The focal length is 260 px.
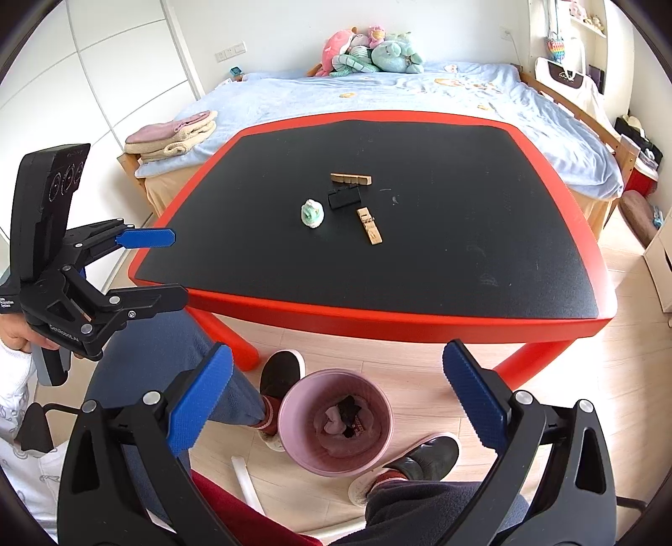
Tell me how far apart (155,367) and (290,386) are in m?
0.44

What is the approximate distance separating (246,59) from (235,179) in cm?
164.3

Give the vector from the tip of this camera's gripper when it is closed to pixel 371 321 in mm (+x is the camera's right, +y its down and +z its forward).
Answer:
(31, 8, 99)

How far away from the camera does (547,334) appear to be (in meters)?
0.20

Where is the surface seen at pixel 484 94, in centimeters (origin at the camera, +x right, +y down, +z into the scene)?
(63.4, -75.3, 76.6)

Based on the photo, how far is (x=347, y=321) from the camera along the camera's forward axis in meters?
0.24

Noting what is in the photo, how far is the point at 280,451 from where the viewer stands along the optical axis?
1.748ft

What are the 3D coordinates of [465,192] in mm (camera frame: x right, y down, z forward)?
(174, -107, 304)

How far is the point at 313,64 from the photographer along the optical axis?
50.81 inches

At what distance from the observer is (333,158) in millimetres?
404

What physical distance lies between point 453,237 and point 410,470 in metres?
0.47

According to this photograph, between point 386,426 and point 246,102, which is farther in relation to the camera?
point 246,102

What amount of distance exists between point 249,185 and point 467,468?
2.560 ft

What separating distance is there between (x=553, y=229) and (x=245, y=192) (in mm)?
460

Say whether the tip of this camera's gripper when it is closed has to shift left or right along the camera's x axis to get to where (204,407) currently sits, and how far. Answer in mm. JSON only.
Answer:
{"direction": "left", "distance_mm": 49}

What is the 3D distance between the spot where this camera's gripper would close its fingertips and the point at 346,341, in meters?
0.60

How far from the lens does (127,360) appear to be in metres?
0.20

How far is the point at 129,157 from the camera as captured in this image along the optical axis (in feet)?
2.52

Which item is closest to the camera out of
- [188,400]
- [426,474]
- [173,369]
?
[188,400]

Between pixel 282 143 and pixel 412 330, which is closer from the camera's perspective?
pixel 412 330

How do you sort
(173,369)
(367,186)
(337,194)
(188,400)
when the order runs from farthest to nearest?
(367,186), (337,194), (173,369), (188,400)

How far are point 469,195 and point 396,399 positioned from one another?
0.51m

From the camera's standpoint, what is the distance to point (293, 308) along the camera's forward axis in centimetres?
24.6

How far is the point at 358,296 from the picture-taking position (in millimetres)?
241

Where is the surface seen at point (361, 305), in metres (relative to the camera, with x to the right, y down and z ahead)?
(0.024, 0.031, 0.234)

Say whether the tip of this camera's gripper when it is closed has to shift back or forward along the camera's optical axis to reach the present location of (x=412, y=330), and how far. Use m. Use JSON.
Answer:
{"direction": "forward", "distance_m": 0.098}

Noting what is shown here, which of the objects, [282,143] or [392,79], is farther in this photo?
[392,79]
